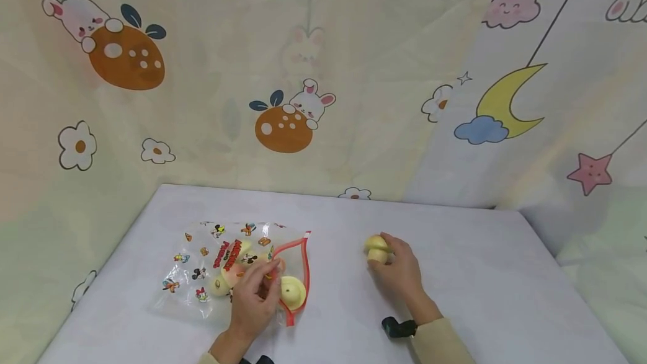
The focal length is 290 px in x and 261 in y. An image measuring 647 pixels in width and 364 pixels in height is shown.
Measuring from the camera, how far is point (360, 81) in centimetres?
58.3

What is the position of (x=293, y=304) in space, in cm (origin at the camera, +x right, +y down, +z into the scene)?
(-5.4, 24.4, 51.3)

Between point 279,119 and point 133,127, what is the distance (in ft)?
1.049

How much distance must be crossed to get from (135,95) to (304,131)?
36.0cm

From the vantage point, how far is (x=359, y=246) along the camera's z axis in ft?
2.226

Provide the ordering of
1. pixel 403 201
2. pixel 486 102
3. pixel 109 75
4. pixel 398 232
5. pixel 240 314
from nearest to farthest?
1. pixel 240 314
2. pixel 109 75
3. pixel 486 102
4. pixel 398 232
5. pixel 403 201

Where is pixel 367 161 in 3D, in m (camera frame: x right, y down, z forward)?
(0.107, -0.057, 0.728)

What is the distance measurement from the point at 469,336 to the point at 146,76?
0.807 m

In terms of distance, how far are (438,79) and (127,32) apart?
0.580 metres

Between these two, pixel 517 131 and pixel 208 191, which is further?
pixel 208 191

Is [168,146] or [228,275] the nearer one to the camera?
[228,275]

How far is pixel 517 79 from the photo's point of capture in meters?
0.592

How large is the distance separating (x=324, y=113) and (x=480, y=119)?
0.330 m

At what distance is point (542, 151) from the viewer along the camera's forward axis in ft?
2.443

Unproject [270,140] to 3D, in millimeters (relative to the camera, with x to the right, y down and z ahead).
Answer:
(-125, -109, 678)

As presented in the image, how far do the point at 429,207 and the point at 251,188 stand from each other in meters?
0.500

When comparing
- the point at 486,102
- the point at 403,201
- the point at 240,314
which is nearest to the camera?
the point at 240,314

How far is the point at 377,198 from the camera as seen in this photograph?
2.721ft

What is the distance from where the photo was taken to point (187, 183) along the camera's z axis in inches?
30.58

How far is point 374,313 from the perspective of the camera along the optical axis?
563mm

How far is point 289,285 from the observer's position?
504 mm

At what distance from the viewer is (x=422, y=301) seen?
0.510 m

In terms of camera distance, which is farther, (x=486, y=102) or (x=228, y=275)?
(x=486, y=102)
